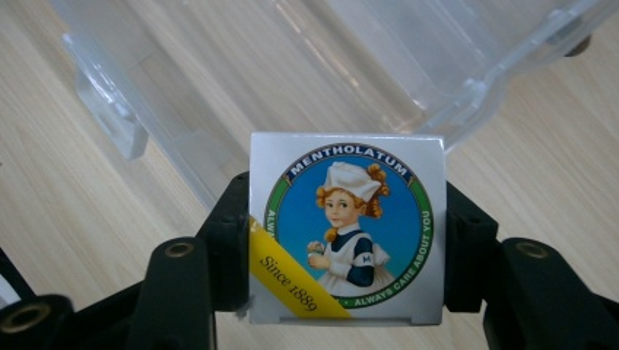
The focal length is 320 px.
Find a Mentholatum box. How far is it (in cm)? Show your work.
Position in the image: (346, 190)
Opposite edges: (251, 228), (443, 229)
Size in the image = sqrt((443 - 251)^2 + (229 - 228)^2) = 192 px
Actual size ≈ 4.8 cm
Depth = focal length * actual size / size in the image = 320 * 4.8 / 192 = 8.0 cm
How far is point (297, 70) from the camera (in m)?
0.289
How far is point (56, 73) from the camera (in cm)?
28.1
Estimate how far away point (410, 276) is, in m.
0.077
